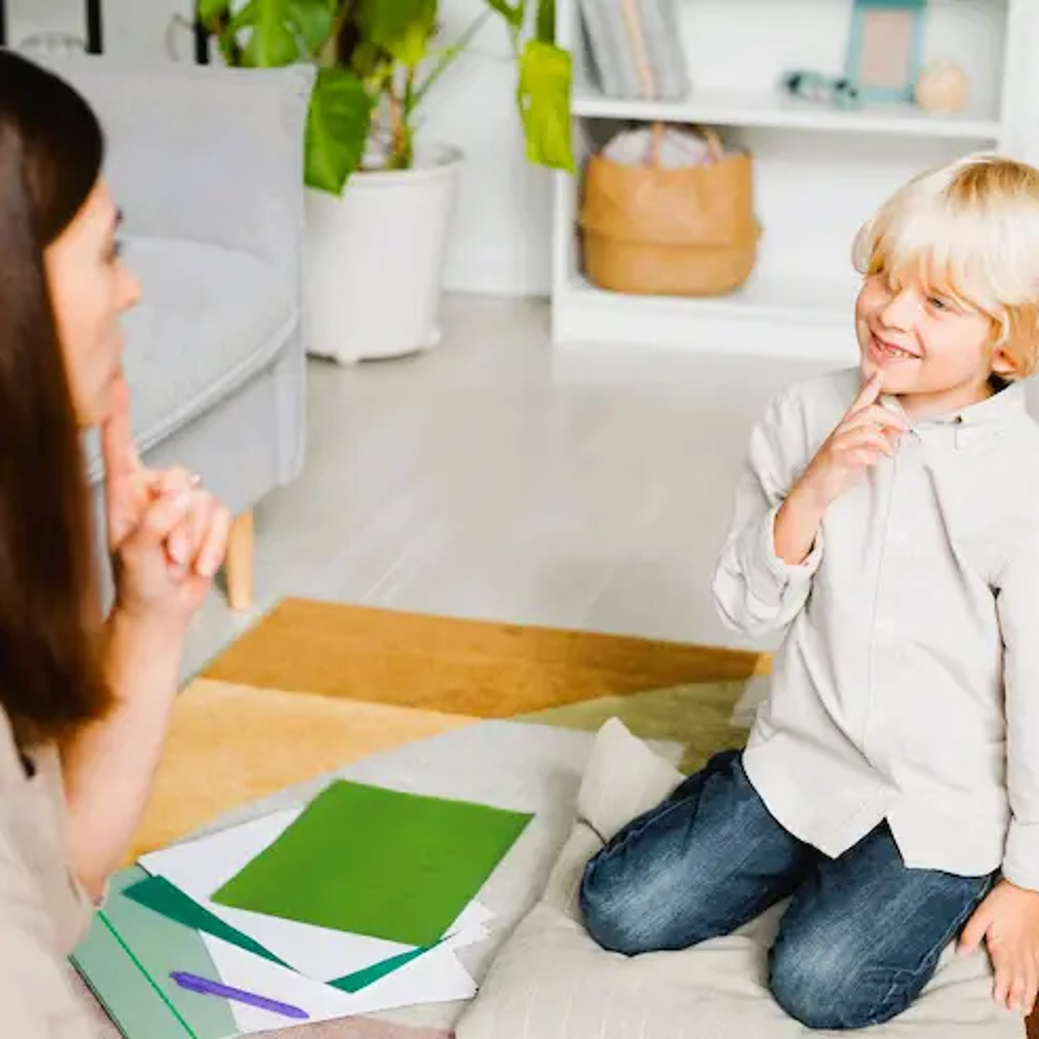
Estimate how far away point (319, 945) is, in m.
1.601
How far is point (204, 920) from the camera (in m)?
1.600
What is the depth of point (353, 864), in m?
1.685
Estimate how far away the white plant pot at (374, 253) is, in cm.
327.5
